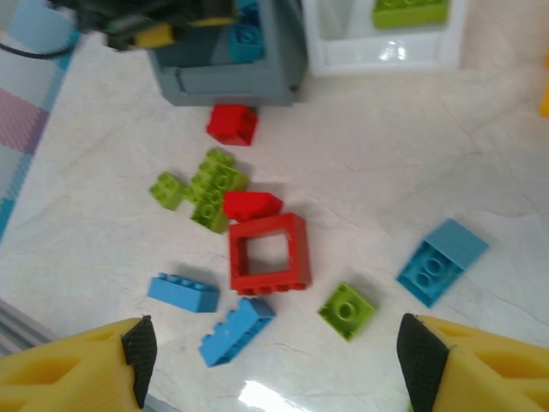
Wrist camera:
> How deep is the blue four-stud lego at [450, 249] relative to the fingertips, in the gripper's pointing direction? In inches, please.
Approx. 4.6in.
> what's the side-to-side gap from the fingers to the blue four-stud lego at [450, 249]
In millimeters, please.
Looks like 115mm to the right.
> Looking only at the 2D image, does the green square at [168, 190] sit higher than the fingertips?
Yes.
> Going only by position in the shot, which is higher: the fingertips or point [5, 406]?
The fingertips are higher in the shot.
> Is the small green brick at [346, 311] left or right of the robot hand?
Should be right.
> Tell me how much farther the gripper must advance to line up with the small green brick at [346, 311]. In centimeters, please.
Roughly 12.4cm.
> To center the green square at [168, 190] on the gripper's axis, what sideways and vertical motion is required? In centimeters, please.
Shift 11.4cm to the left and 7.4cm down.
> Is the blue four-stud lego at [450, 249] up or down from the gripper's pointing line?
You'd move down.
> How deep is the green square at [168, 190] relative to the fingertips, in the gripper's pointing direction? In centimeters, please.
It's 26.9cm.
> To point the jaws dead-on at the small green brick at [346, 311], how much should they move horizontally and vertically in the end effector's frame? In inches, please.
It's 2.1in to the right and 4.3in down.
